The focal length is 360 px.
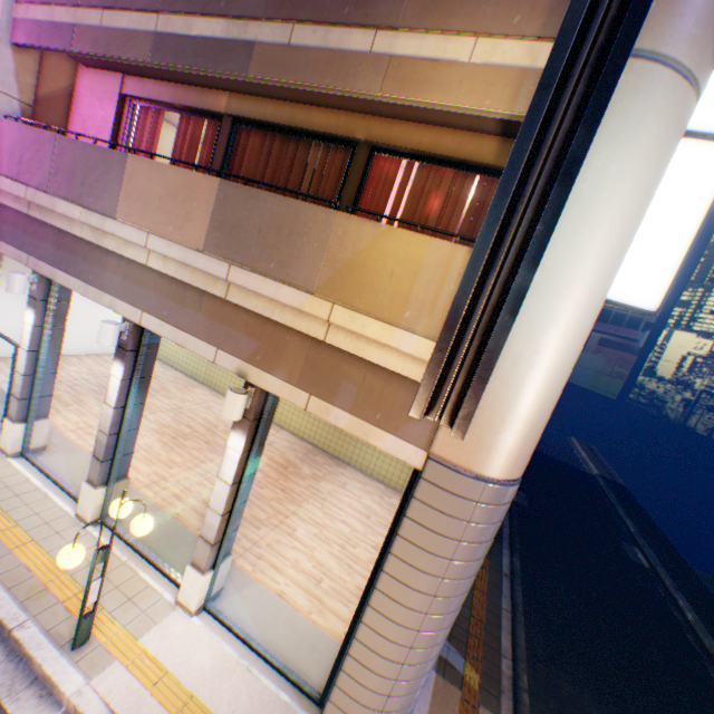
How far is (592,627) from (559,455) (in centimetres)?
1722

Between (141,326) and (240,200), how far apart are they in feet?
10.3

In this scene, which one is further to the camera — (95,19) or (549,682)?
(549,682)

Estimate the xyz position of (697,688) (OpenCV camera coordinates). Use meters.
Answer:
(8.21, 8.00, 8.60)

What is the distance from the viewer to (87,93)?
26.5 ft

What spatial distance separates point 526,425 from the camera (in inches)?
162

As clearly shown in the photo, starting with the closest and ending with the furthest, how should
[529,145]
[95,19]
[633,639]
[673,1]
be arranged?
[529,145], [673,1], [95,19], [633,639]

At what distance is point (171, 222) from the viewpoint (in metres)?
5.53

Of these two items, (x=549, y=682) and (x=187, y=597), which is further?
(x=549, y=682)

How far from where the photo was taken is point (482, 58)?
375cm

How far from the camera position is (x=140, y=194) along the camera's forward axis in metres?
5.75

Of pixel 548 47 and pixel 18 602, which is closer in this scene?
pixel 548 47

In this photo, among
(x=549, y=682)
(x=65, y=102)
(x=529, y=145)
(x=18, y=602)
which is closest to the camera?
(x=529, y=145)

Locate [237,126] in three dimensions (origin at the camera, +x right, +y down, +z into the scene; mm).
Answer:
(-2294, -4406, 6828)

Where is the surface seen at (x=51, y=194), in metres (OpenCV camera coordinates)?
(-5.69, -3.03, 6.66)

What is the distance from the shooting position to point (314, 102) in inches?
229

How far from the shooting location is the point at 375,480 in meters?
12.5

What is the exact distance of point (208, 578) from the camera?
6.02 meters

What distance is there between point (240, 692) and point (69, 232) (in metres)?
8.37

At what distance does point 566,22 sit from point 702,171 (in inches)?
306

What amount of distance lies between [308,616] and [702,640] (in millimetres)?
11958

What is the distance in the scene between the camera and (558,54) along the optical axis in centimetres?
193

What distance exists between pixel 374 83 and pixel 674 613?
16.6m
